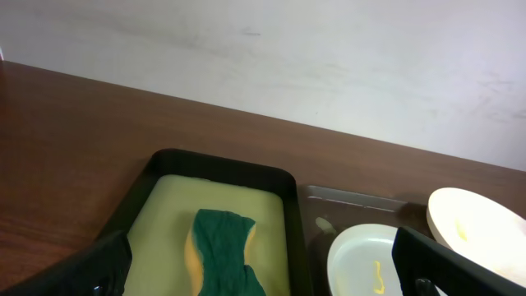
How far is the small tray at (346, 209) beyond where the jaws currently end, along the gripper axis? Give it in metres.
Around 0.245 m.
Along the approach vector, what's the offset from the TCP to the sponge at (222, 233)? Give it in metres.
Around 0.133 m.
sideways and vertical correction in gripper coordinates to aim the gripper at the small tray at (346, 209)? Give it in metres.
Right 0.123 m, then down 0.183 m.
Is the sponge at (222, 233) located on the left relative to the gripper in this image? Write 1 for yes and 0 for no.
1
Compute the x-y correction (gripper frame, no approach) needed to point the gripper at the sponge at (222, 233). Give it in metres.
Left 0.041 m, then down 0.123 m.
